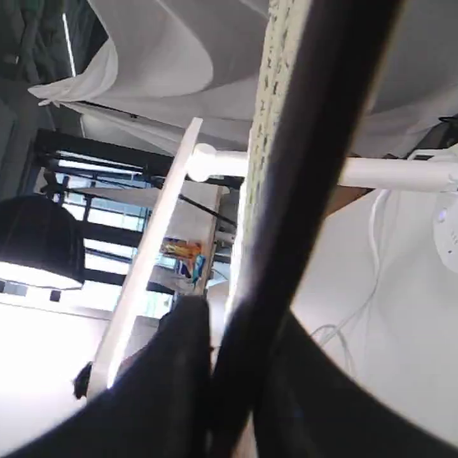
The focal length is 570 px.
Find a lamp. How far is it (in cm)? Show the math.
Location: (21, 249)
Edge pixels: (17, 282), (34, 195)
Size in the image = sqrt((34 - 17)**2 + (282 - 195)**2) = 89 px
Real size ~ 54.1 cm
Depth = focal length * real size / size in the image = 570 * 54.1 / 89 = 346.5 cm
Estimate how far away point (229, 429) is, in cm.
9.4
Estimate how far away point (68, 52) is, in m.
6.30
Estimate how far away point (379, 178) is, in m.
0.59
